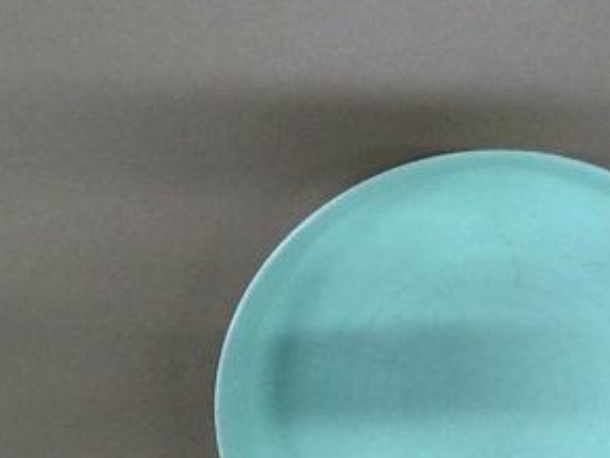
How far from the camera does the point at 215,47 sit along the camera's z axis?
0.874ft

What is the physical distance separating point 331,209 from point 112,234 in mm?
77

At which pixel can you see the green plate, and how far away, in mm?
[491, 398], 283 mm

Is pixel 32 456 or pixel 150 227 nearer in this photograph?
pixel 150 227

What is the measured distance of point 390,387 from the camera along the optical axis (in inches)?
11.26

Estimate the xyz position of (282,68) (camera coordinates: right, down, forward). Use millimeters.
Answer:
(-7, -52, 265)

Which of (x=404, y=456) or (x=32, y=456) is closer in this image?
(x=404, y=456)

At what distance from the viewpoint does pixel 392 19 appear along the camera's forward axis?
0.255 metres

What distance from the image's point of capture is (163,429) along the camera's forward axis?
1.008ft

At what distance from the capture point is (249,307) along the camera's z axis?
0.920 ft

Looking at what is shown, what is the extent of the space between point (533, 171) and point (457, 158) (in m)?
0.026

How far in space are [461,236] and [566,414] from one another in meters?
0.075

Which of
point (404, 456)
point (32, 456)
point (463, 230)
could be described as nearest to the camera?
point (463, 230)

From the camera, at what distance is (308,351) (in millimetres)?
287

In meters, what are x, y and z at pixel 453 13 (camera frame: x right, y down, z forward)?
(0.047, -0.068, 0.251)

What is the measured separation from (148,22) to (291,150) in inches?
2.40

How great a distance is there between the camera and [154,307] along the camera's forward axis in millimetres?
295

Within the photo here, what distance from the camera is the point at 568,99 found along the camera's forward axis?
0.831ft
